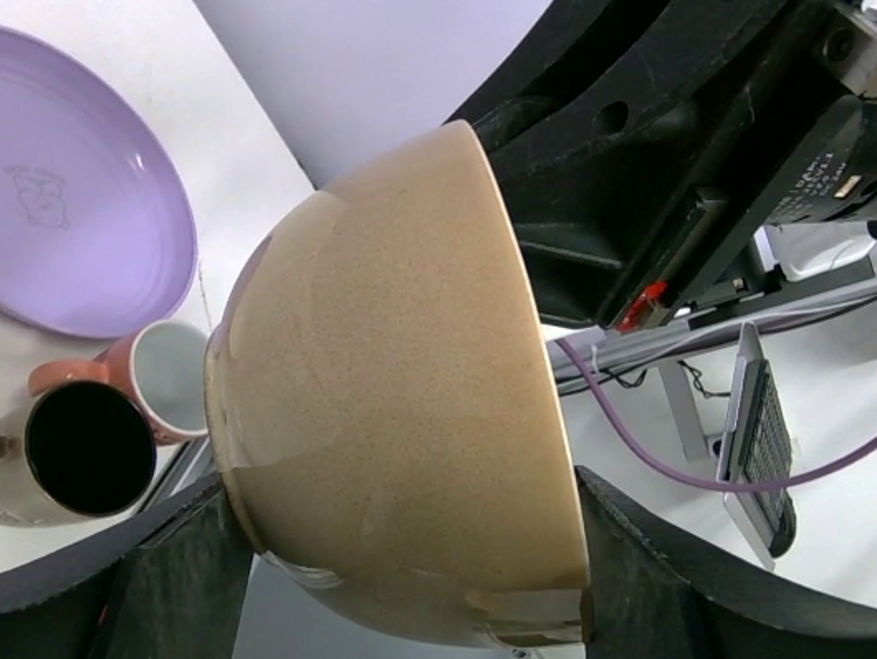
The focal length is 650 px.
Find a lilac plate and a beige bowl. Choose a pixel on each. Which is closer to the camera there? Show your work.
Lilac plate: at (50, 202), depth ≈ 41.4 cm
Beige bowl: at (389, 434), depth ≈ 9.8 cm
Depths: 9.8 < 41.4
Answer: beige bowl
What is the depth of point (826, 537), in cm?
107.0
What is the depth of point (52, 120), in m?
0.43
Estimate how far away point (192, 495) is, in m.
0.12
